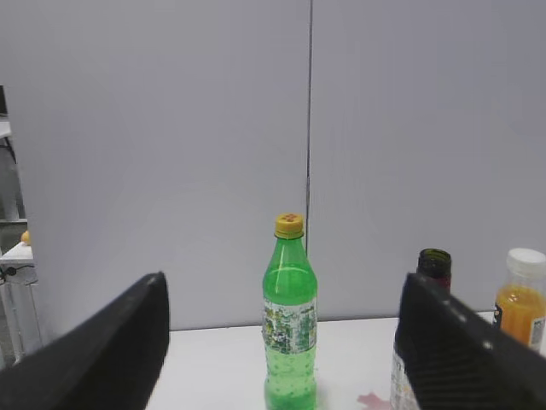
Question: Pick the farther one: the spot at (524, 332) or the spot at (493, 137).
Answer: The spot at (493, 137).

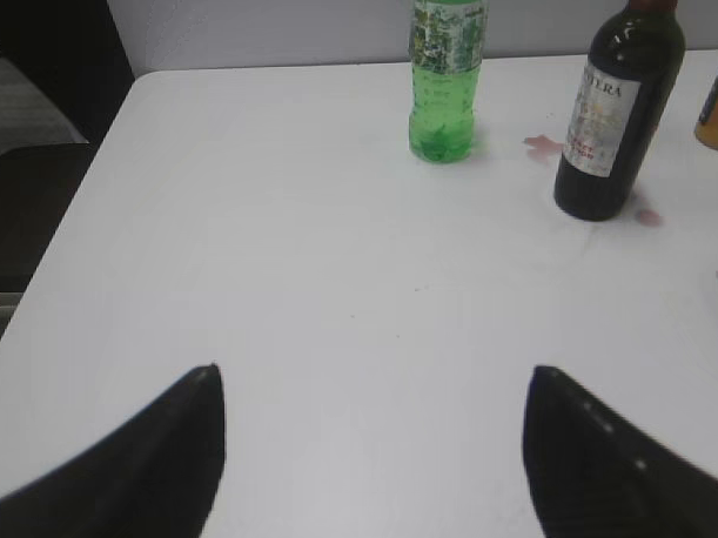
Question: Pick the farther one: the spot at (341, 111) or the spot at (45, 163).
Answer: The spot at (45, 163).

